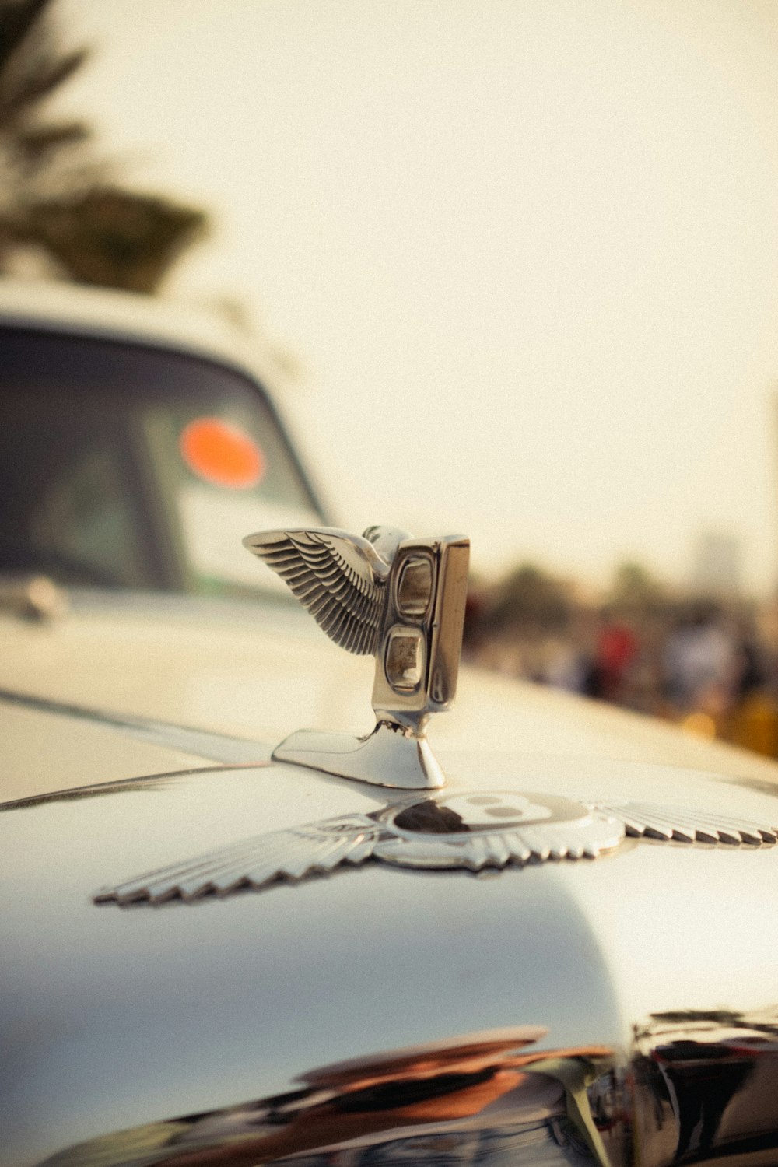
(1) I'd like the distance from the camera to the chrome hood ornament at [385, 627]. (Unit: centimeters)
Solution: The camera is 64.6 centimeters from the chrome hood ornament at [385, 627].
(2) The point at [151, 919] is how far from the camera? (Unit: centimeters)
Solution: It's about 58.2 centimeters away.
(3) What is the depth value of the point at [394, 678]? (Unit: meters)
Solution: 0.648 meters or so.
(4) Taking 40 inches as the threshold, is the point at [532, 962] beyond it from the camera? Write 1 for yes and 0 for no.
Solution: 0
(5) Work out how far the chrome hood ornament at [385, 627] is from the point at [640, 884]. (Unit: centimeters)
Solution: Approximately 13.1 centimeters.
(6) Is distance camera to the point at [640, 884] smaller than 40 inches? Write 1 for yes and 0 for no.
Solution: 1
